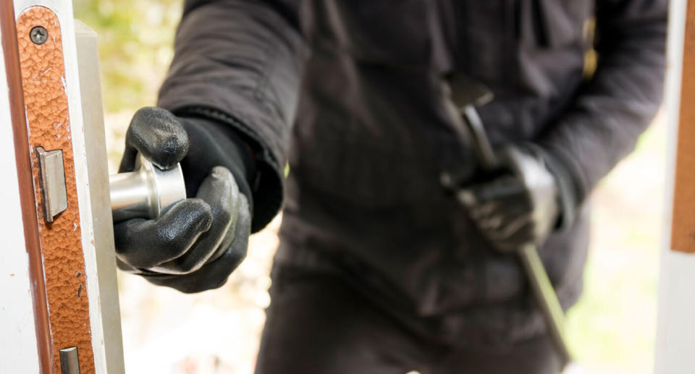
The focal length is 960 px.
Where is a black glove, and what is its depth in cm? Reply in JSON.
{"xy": [196, 218], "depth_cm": 65.8}
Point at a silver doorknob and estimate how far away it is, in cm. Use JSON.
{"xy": [145, 190], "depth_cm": 66.0}
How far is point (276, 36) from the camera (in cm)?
93.5
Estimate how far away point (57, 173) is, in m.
0.58
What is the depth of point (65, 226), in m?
0.59
